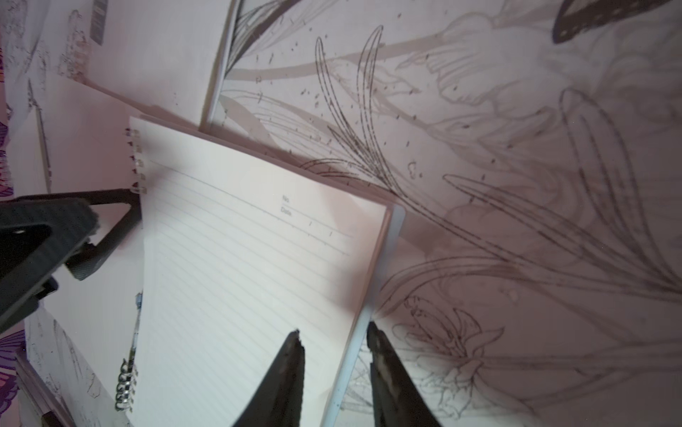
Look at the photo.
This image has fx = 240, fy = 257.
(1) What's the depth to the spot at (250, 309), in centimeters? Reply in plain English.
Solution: The depth is 13.8 cm.
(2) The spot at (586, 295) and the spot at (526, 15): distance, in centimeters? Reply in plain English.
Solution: Close to 8.7 cm.
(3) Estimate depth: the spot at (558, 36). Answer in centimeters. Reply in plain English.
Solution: I'd say 7.6 cm.
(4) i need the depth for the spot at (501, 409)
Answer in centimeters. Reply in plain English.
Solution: Around 9.0 cm.
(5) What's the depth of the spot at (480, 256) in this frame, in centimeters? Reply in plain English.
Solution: Roughly 9.0 cm from the viewpoint.
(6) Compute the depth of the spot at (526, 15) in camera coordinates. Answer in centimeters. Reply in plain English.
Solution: Depth: 7.9 cm.
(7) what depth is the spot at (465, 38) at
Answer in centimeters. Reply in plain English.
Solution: About 8.8 cm.
